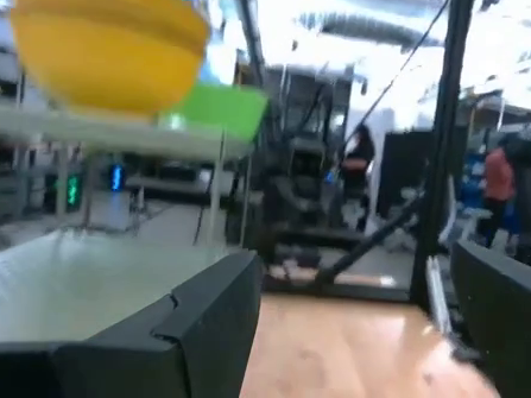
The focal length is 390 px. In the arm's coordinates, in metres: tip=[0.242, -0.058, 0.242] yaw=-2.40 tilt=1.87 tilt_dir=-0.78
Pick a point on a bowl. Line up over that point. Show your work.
Bowl: at (115, 69)
Going straight down, the gripper lands: below the picture
Gap right in the picture ≈ -0.139 m
Gap up in the picture ≈ 0.115 m
Picture right, in the arm's axes = (cos(yaw), sin(yaw)) = (cos(-2.40), sin(-2.40)) = (-0.737, -0.675)
Picture up, in the arm's axes = (-sin(yaw), cos(yaw)) = (0.675, -0.737)
Move = gap right * picture right + gap up * picture up = -0.139 * (-0.737, -0.675) + 0.115 * (0.675, -0.737) = (0.180, 0.009) m
New position = tip + move = (0.242, -0.058) + (0.180, 0.009) = (0.422, -0.049) m
Distance to move = sqrt(0.180^2 + 0.009^2) = 0.180 m
Lined up already (within 0.02 m)? 0.180 >= 0.02, so no
